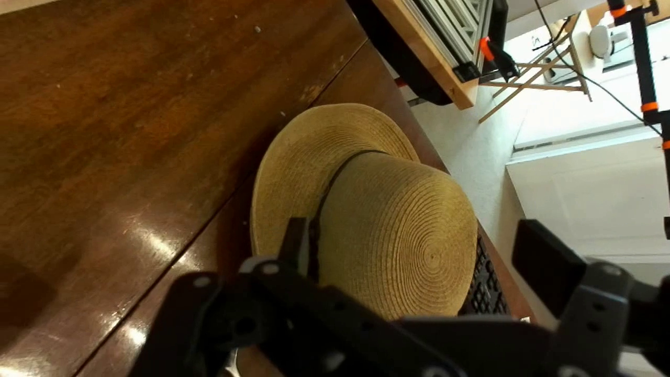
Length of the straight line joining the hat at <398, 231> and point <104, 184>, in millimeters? Approximately 228 millimeters
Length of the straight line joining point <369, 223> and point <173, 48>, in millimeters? Approximately 225 millimeters
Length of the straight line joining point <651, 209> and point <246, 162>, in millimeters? Approximately 2872 millimeters
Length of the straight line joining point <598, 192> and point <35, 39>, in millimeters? Approximately 2986 millimeters
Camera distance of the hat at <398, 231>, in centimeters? Approximately 32.7 centimeters
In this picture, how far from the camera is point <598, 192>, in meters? Approximately 2.541 meters
